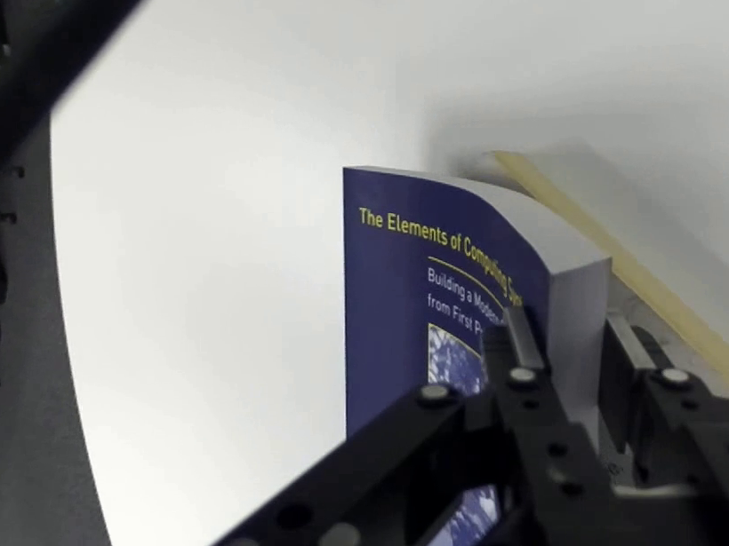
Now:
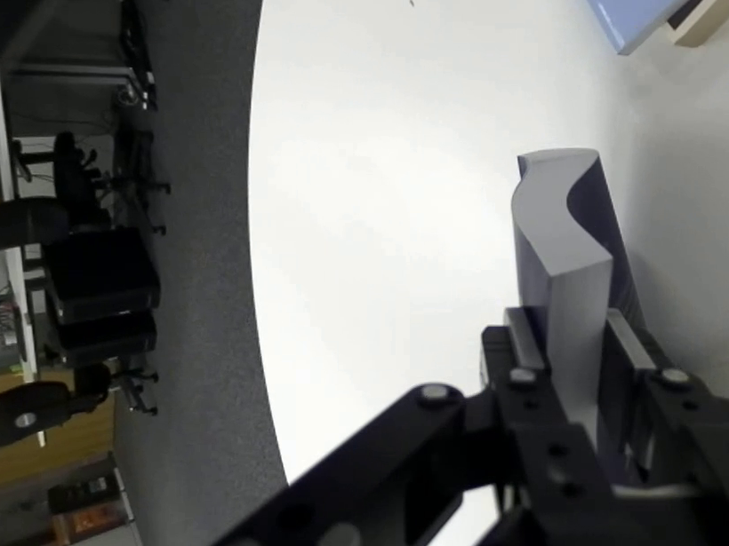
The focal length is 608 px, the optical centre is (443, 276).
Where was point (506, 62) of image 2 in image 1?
out of view
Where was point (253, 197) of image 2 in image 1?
[57, 124]
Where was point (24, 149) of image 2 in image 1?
out of view
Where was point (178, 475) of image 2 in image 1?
[17, 492]
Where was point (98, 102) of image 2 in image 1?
out of view
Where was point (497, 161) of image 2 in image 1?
[257, 52]
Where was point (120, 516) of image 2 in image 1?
out of view
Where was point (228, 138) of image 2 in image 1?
hidden
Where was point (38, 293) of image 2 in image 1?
out of view
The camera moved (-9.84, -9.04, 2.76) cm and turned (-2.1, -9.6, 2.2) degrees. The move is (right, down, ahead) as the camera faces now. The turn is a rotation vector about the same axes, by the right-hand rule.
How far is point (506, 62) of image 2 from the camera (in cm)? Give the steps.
In image 1: out of view, so can't triangulate
Depth: about 38.2 cm
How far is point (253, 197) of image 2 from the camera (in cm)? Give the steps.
In image 1: (57, 124)
Lens distortion: small
With the camera's turn undone = (57, 124) rotated by (2.1, 9.6, -2.2) degrees = (179, 126)
Parallax in x = 179 - 253 = -74 px
Pixels from centre = 179 - 443 = -264 px
Depth = (focal length * move right - pixels from centre * move ahead) / parallax = (608 * (-9.84) - (-264) * 2.76) / (-74) = (-5982.72 - (-728.64)) / (-74) = -5254.08 / (-74) = 71.0 cm
